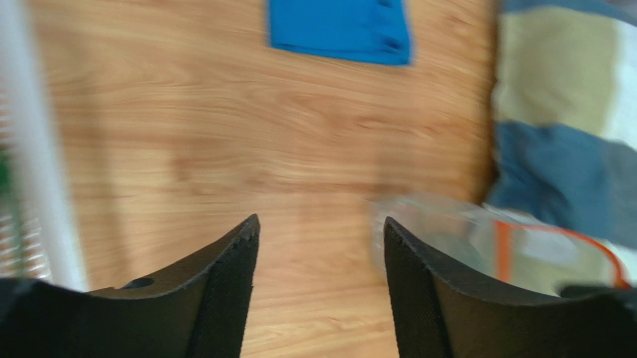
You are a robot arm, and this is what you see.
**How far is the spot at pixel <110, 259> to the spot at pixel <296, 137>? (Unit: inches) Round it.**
10 in

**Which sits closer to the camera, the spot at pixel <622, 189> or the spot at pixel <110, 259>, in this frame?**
the spot at pixel <110, 259>

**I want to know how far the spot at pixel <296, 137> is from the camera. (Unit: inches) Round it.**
16 in

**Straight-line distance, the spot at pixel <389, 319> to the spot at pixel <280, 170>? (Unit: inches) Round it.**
11 in

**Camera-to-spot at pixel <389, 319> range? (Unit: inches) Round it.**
19 in

